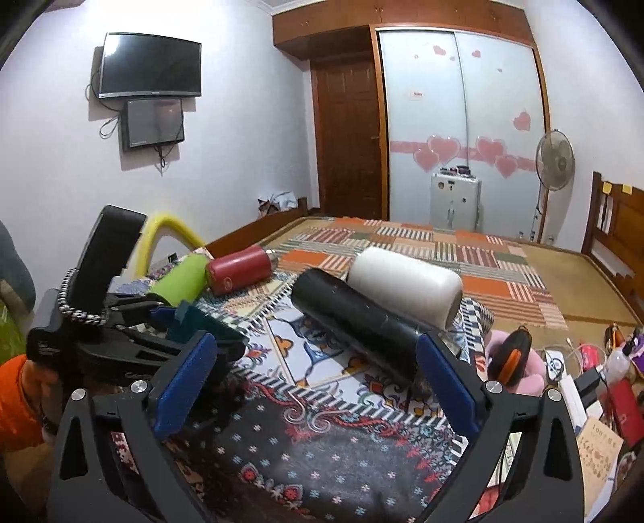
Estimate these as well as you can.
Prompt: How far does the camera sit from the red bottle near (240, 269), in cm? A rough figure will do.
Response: ~40 cm

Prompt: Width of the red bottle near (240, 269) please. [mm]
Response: ~60 mm

